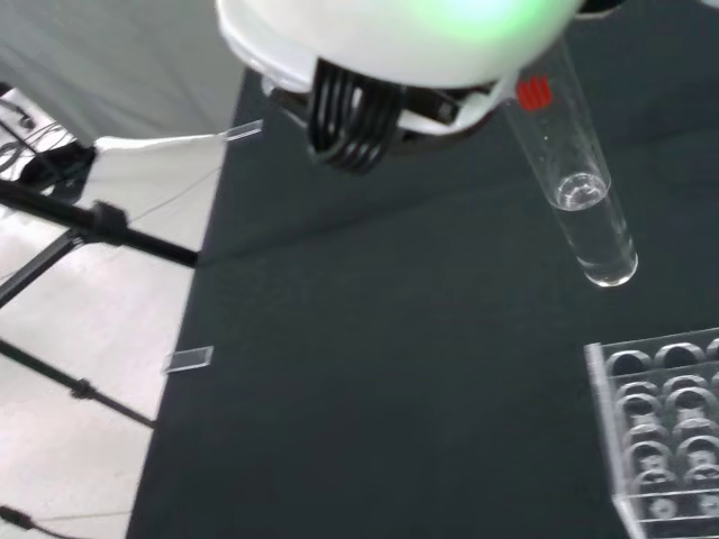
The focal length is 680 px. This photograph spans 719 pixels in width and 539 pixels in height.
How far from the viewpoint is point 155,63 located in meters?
1.72

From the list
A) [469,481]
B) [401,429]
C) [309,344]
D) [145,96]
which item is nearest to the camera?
[469,481]

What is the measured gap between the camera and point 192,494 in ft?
1.64

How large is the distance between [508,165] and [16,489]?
150.4 centimetres

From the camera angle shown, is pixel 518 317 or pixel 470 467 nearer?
pixel 470 467

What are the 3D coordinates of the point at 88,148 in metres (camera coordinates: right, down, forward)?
(-0.897, -0.399, 2.262)

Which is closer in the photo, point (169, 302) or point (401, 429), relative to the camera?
point (401, 429)

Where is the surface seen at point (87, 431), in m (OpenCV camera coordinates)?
(-0.636, 0.373, 1.598)

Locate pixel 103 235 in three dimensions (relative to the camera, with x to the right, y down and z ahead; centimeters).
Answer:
(-23.1, -3.2, 61.6)

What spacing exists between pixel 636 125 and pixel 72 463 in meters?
1.45

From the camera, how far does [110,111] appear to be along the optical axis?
1925 mm

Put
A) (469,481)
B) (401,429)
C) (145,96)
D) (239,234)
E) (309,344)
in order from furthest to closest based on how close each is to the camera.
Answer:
(145,96), (239,234), (309,344), (401,429), (469,481)

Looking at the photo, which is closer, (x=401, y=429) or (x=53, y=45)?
(x=401, y=429)

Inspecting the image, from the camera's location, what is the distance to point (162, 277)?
1.84 m

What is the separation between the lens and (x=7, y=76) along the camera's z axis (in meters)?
1.87

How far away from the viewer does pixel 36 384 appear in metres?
1.78

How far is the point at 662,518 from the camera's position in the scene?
359 millimetres

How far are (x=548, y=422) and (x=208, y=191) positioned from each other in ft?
5.13

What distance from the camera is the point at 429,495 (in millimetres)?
422

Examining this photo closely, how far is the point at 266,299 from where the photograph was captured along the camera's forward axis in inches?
22.94

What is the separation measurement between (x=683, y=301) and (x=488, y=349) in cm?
12.3

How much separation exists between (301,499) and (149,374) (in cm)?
126.9

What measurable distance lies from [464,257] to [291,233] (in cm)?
17.5
